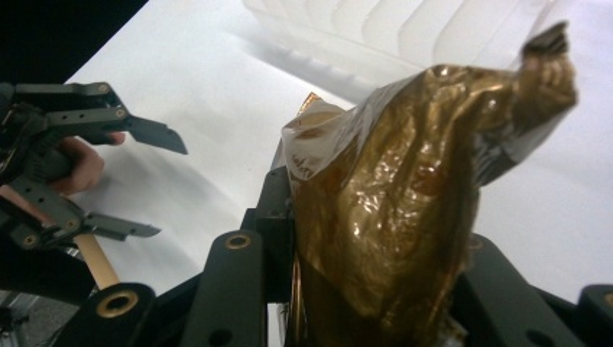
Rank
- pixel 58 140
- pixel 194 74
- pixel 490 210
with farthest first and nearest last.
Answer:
pixel 194 74, pixel 58 140, pixel 490 210

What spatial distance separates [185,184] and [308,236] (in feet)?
0.747

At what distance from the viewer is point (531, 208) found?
177 mm

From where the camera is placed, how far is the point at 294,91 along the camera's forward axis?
27.4 cm

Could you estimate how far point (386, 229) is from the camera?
61 millimetres

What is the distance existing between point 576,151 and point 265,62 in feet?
0.813

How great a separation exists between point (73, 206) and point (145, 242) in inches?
3.18

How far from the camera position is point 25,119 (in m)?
0.197

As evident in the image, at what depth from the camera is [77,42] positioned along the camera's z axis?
1.487 ft

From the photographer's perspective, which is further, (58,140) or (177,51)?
(177,51)

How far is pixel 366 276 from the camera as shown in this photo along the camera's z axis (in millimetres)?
62

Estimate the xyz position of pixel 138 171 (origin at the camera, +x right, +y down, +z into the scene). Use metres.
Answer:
(-0.161, -0.002, 0.300)

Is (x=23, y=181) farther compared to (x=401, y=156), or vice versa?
(x=23, y=181)

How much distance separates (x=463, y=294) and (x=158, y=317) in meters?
0.062

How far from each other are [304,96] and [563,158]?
183 millimetres

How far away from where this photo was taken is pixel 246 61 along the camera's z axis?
0.312 metres

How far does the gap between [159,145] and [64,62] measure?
13.90 inches

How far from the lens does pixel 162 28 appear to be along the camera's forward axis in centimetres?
38.8

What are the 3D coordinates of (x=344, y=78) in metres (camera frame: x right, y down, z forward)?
(0.032, -0.078, 0.259)

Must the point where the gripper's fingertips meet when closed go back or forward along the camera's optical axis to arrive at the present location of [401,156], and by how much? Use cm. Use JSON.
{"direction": "back", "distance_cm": 5.1}

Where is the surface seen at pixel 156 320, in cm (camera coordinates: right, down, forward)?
(-2.9, 2.9, 6.1)

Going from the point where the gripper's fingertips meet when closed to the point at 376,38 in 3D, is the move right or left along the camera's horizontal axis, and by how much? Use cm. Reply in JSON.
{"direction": "right", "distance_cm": 3.7}

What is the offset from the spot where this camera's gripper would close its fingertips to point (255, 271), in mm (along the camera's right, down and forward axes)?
(-19, 14, -47)

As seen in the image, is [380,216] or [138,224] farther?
[138,224]

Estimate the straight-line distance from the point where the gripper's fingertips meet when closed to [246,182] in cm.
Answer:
15.2

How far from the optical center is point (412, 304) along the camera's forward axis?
0.061 metres

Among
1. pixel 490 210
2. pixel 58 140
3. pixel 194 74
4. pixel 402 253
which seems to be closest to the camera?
pixel 402 253
